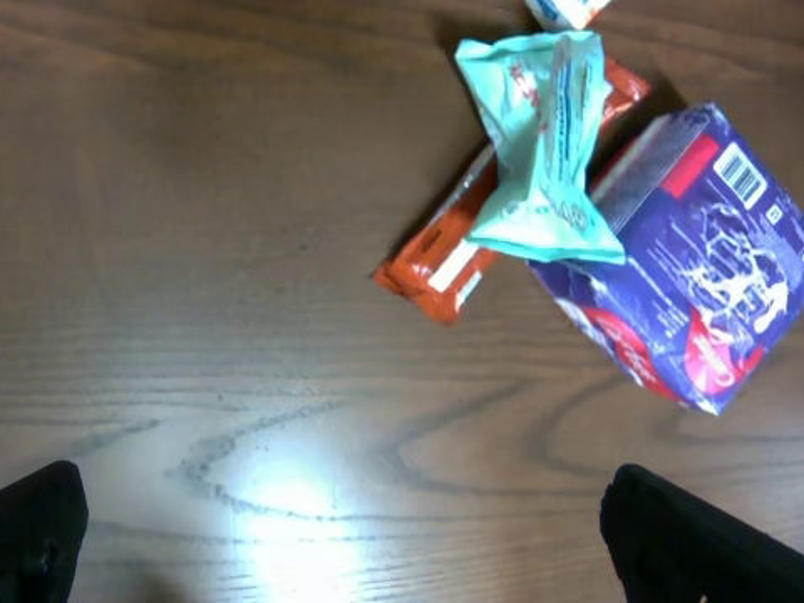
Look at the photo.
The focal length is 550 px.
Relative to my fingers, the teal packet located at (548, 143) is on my right.
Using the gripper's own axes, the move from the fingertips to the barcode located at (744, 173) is 8 in right, 0 in up and 8 in forward.
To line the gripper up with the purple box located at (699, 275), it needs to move 7 in right.
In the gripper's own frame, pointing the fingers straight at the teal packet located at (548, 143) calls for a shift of 4 in right and 1 in up.
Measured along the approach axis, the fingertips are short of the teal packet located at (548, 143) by 7 in.
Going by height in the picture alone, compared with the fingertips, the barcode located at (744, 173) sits higher.
